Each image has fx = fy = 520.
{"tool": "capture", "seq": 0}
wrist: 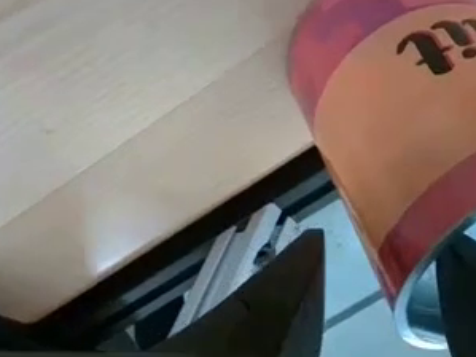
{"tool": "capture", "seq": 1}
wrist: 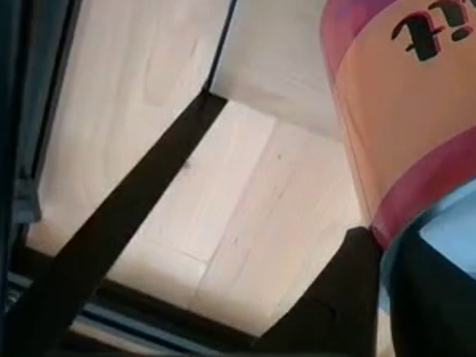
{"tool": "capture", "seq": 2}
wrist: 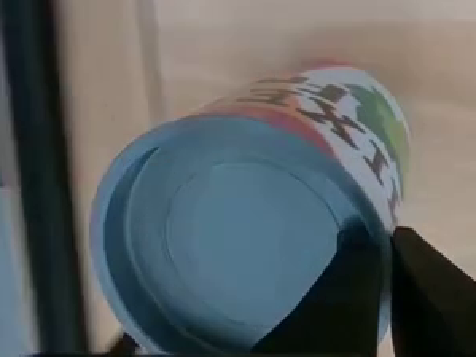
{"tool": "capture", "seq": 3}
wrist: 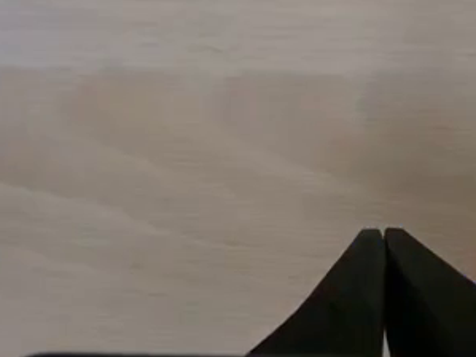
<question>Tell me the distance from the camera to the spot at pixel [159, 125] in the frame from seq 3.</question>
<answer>Approximately 157 millimetres</answer>
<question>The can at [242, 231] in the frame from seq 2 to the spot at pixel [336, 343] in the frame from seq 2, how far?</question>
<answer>Approximately 60 millimetres</answer>
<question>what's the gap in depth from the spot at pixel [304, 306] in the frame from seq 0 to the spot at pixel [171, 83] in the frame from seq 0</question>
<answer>Approximately 79 millimetres</answer>
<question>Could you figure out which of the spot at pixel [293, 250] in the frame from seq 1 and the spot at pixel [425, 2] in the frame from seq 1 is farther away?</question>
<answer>The spot at pixel [293, 250] in the frame from seq 1</answer>
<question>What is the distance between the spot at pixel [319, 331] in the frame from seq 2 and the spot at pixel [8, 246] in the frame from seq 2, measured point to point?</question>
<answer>Approximately 272 millimetres</answer>
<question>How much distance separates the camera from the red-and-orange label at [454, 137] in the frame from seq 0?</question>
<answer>Approximately 90 millimetres</answer>
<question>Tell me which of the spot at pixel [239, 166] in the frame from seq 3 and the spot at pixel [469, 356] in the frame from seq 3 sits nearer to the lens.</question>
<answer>The spot at pixel [469, 356] in the frame from seq 3</answer>
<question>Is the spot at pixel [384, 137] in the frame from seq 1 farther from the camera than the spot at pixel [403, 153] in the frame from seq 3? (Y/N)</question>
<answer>N</answer>
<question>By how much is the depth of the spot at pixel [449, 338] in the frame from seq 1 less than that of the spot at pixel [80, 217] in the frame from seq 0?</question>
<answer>126 millimetres</answer>
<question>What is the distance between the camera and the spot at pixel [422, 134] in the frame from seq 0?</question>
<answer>Approximately 94 millimetres</answer>
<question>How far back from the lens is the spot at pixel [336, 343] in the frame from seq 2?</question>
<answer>Approximately 60 millimetres</answer>
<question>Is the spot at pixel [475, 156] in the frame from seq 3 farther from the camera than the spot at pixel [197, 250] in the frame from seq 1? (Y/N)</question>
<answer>N</answer>
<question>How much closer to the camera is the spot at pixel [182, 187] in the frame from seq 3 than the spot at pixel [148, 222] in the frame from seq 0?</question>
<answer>38 millimetres</answer>
